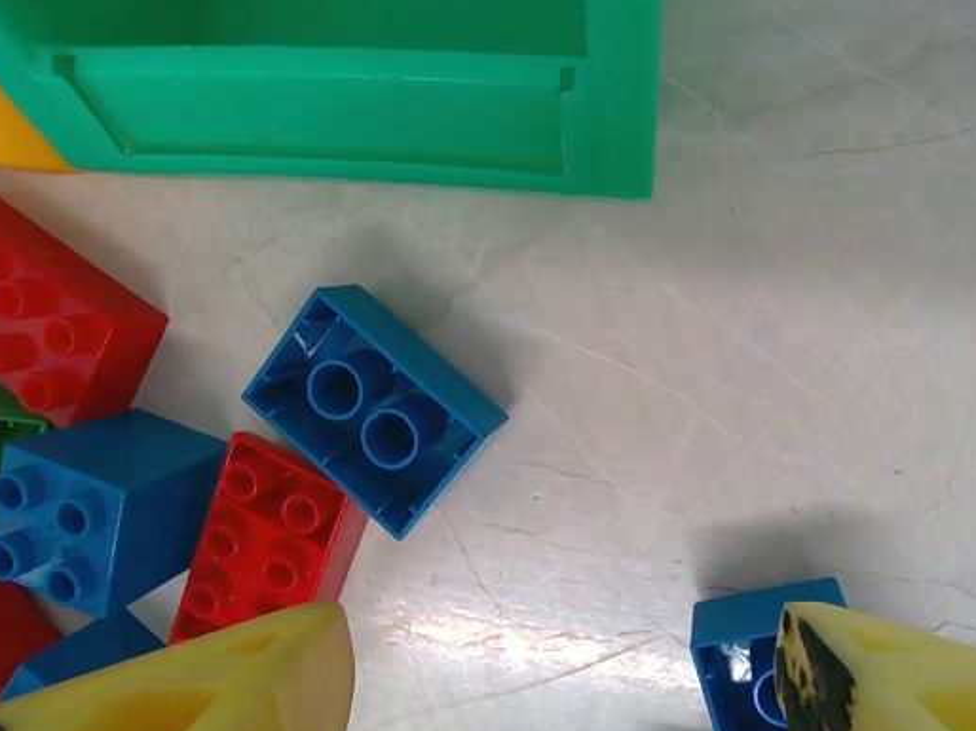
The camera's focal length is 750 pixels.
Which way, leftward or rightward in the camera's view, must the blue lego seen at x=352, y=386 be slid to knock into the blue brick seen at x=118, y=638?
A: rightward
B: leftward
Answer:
B
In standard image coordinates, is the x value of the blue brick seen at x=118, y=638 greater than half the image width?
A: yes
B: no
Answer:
B
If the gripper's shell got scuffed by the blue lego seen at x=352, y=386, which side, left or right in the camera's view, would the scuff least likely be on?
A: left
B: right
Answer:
B
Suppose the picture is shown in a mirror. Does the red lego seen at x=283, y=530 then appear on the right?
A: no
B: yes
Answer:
B
